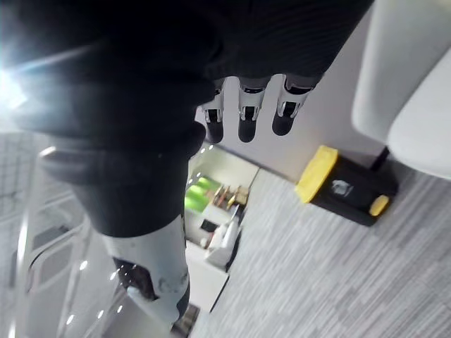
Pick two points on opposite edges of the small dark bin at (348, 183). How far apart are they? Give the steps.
True span ≈ 29.0 cm
Edges: (333, 212), (359, 165)
Apparent span = √((359 − 333)² + (212 − 165)²) = 54 px
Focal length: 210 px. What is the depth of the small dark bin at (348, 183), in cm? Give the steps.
Distance = focal length × true span / apparent span = 210 × 29.0 / 54 = 112.8 cm
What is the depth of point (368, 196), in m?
1.151
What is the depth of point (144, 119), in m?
0.045
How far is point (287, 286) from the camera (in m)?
1.830
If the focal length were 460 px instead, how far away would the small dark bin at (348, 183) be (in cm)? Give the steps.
Distance = focal length × true span / apparent span = 460 × 29.0 / 54 = 247.0 cm
